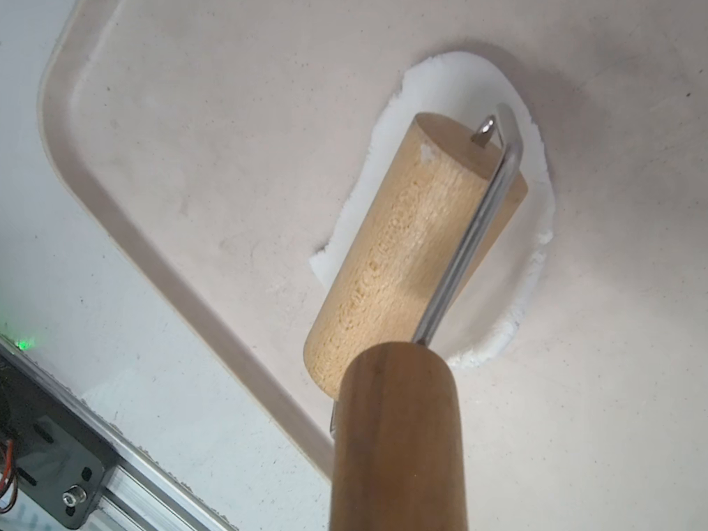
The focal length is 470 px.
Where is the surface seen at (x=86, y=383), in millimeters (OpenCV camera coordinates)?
(-164, 68, 283)

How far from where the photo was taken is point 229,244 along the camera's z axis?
230mm

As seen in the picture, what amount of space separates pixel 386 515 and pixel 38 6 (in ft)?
0.884

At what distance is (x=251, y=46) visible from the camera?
204mm

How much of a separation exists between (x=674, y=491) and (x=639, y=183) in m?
0.126

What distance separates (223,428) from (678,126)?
0.812 ft

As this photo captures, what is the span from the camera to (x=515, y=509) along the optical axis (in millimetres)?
221

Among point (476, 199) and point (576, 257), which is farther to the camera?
point (576, 257)

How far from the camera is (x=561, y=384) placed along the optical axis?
201 millimetres

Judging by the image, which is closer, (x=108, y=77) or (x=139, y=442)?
(x=108, y=77)

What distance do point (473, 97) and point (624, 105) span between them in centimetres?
5.3

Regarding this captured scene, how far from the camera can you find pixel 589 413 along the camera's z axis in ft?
0.657

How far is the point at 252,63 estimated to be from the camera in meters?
0.205

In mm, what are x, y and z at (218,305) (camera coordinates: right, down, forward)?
(-69, 20, 240)

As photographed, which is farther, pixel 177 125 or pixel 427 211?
pixel 177 125

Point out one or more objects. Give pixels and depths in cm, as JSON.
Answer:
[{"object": "barrel", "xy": [399, 254], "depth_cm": 14.5}, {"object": "dough", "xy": [446, 81], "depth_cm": 18.6}]

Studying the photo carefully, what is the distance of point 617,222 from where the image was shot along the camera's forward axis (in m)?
0.181

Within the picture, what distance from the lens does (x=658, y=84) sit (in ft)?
0.553
